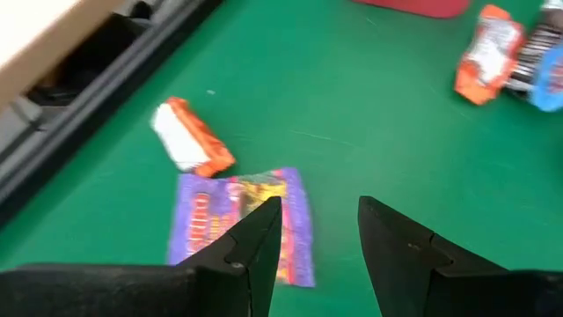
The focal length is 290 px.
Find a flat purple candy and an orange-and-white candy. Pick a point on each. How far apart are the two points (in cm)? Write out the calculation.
Flat purple candy: pixel (212, 224), depth ≈ 18.6 cm
Orange-and-white candy: pixel (189, 142), depth ≈ 19.7 cm
Gap in the image plane ≈ 5.7 cm
Depth gap = 19.7 - 18.6 = 1.1 cm
Straight-line distance = √(gap in the image plane² + depth gap²) = √(5.7² + 1.1²) = 5.8 cm
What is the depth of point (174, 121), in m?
0.202
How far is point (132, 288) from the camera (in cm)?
3.6
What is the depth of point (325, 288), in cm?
17.0
